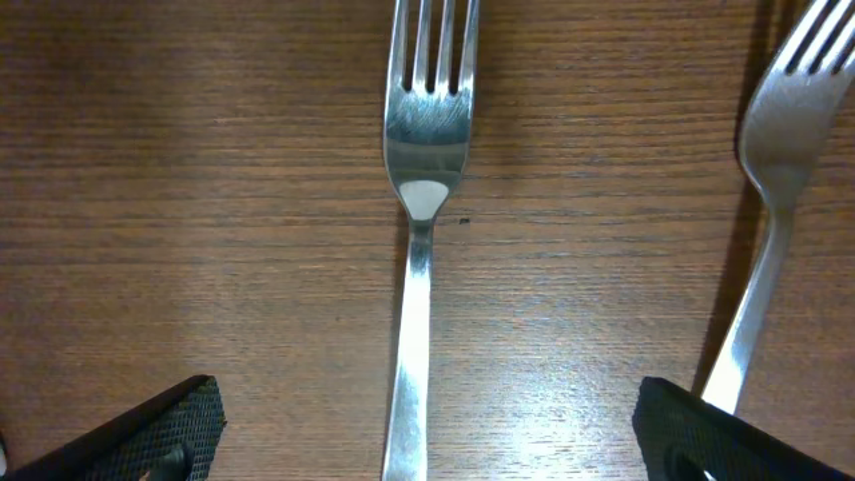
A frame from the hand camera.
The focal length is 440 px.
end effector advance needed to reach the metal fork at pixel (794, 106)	6 cm
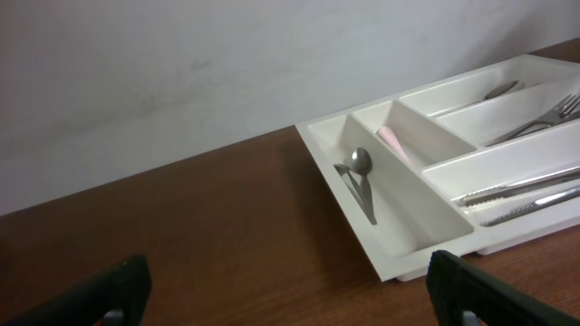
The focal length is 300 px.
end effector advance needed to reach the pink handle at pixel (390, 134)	39 cm
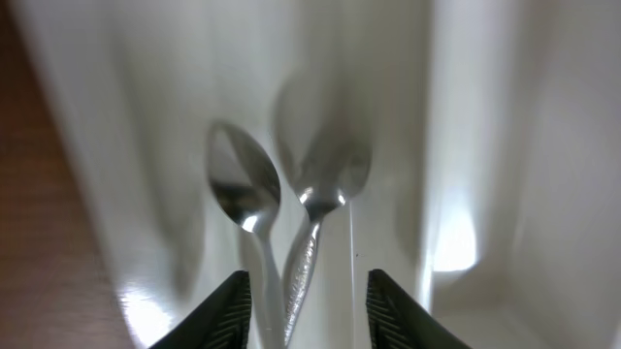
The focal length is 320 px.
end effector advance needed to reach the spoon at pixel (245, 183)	5 cm
